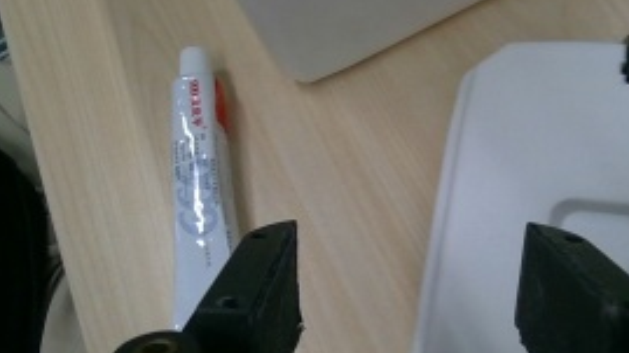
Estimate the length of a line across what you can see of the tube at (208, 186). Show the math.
True size ≈ 2.2 cm
Opposite edges: (174, 187), (230, 186)
Size in the image = √((230 − 174)² + (187 − 186)²) = 56 px
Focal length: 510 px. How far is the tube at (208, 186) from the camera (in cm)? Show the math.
Depth = focal length × true size / size in the image = 510 × 2.2 / 56 = 20.0 cm
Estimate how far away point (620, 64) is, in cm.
17.3
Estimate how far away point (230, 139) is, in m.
0.228
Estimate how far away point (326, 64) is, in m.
0.212
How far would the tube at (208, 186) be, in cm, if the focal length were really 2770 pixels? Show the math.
Depth = focal length × true size / size in the image = 2770 × 2.2 / 56 = 108.8 cm
